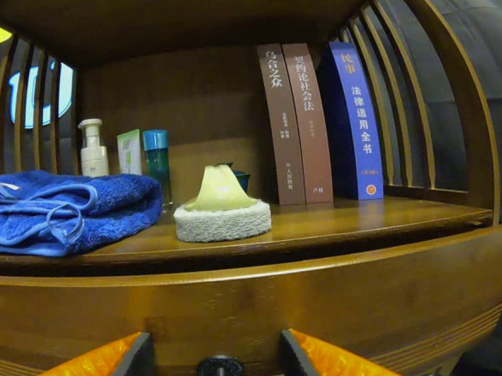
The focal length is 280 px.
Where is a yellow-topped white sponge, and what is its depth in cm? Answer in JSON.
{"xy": [221, 211], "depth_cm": 19.2}
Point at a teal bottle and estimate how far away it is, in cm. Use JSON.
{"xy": [157, 158], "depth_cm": 40.8}
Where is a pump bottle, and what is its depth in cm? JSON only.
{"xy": [92, 150], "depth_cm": 40.0}
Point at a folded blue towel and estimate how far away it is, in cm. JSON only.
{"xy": [56, 214], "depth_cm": 19.1}
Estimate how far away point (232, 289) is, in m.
0.136
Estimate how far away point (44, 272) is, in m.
0.181
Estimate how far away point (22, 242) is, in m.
0.181
